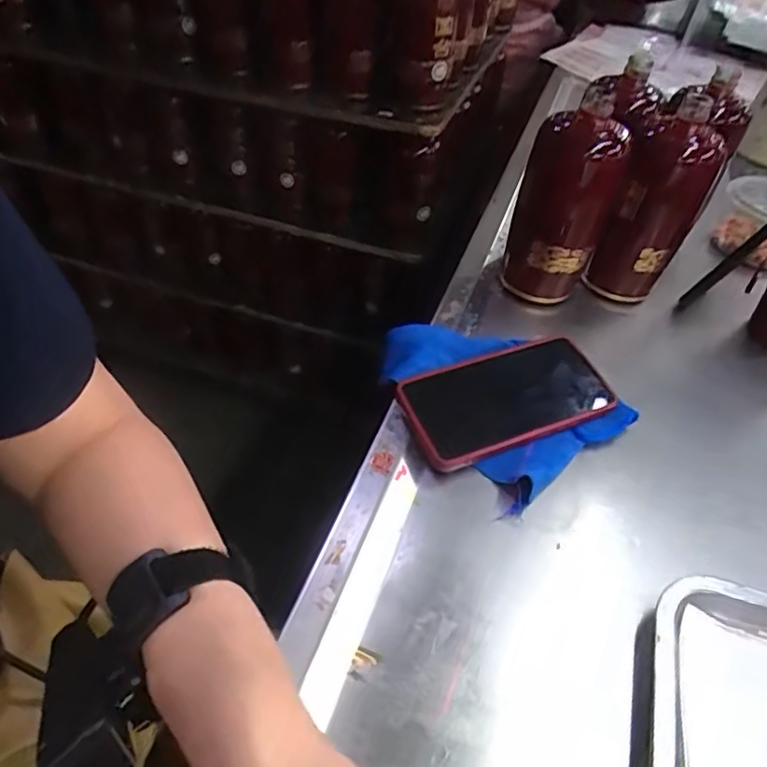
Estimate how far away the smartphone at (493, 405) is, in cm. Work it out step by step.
Opposite edges: (410, 433), (593, 365)
Actual span across the view ≈ 15.4 cm
Apparent span = √((593 - 410)² + (433 - 365)²) = 195 px
Focal length ≈ 610 px
Distance from the camera = focal length × actual span / apparent span = 610 × 15.4 / 195 = 48.2 cm
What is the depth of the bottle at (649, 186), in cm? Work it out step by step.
Opposite edges: (709, 96), (608, 300)
Actual span across the view ≈ 22.4 cm
Apparent span = √((709 - 608)² + (300 - 96)²) = 228 px
Distance from the camera = focal length × actual span / apparent span = 610 × 22.4 / 228 = 59.9 cm
